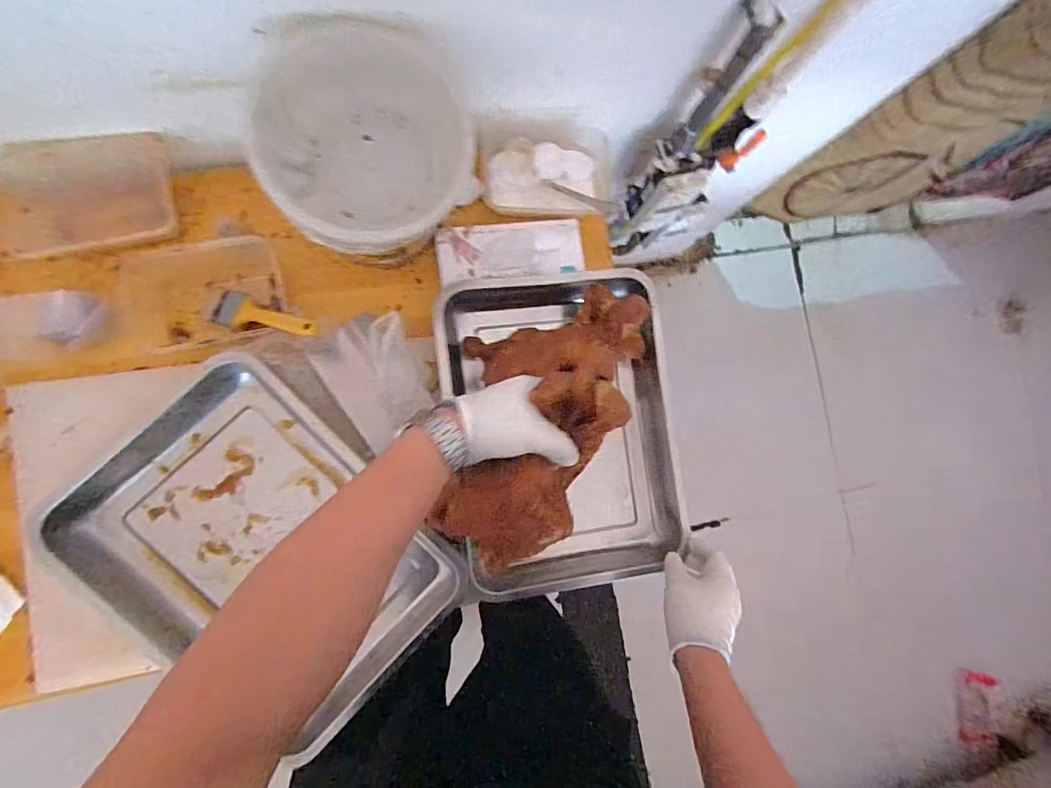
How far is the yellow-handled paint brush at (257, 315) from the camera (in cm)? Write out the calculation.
Edges: (217, 301), (315, 334)
Real size across the line of sight ≈ 11.9 cm
Size in the image = √((315 - 217)² + (334 - 301)²) = 103 px
Focal length ≈ 470 px
Distance from the camera = focal length × real size / size in the image = 470 × 11.9 / 103 = 54.3 cm
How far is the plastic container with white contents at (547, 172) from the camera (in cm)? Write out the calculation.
Edges: (484, 200), (610, 201)
Real size across the line of sight ≈ 16.8 cm
Size in the image = √((610 - 484)² + (201 - 200)²) = 126 px
Distance from the camera = focal length × real size / size in the image = 470 × 16.8 / 126 = 62.7 cm
